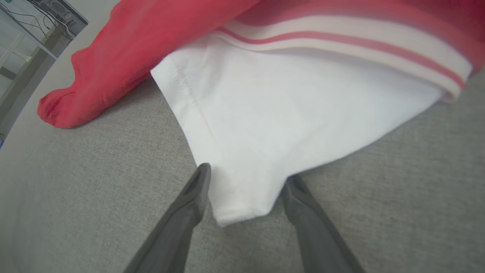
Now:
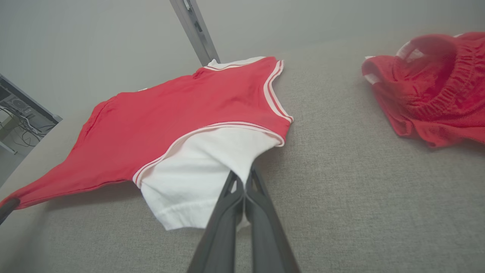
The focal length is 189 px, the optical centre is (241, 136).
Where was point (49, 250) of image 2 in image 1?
[42, 242]
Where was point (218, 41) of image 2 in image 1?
out of view
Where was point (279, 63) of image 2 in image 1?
out of view
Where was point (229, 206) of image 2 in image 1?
on the gripper
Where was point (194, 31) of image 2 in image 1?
out of view
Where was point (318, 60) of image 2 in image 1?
out of view
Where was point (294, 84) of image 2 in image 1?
out of view
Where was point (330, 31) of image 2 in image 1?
out of view
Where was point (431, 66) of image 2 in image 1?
out of view
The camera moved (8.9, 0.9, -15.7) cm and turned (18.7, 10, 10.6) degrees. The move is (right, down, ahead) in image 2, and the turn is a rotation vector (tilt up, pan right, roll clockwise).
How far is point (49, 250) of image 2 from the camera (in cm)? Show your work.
Same point in image 1: (42, 242)
Lens distortion: too large to triangulate
Depth by eye ≈ 23.7 cm
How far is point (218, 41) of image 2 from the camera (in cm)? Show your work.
Same point in image 1: out of view, so can't triangulate
Depth by eye ≈ 65.2 cm
